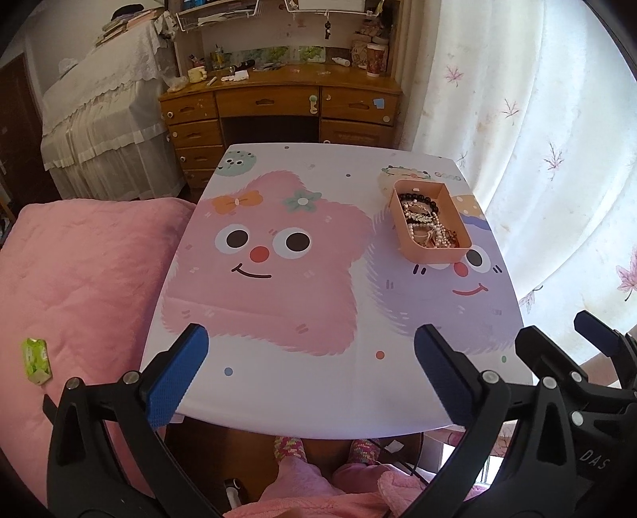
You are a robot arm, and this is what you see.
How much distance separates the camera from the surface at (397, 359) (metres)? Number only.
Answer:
0.315
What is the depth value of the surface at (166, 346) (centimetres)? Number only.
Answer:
31.8
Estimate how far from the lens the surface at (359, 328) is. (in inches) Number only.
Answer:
13.6
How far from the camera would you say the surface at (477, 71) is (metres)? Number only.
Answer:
0.427
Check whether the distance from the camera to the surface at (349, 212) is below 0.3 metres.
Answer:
no
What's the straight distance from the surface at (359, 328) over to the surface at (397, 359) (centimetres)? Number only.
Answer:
7.4
